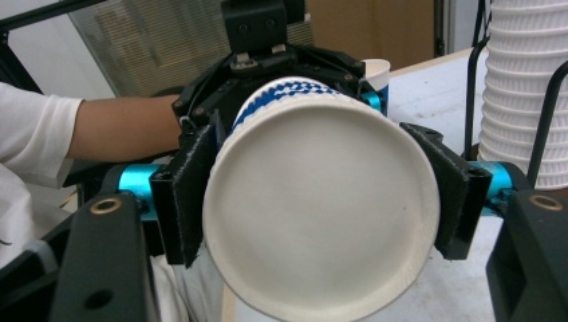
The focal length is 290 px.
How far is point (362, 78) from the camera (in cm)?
19.0
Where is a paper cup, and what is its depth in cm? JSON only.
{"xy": [322, 203], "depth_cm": 7.6}
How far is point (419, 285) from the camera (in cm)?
21.6
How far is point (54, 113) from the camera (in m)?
0.36
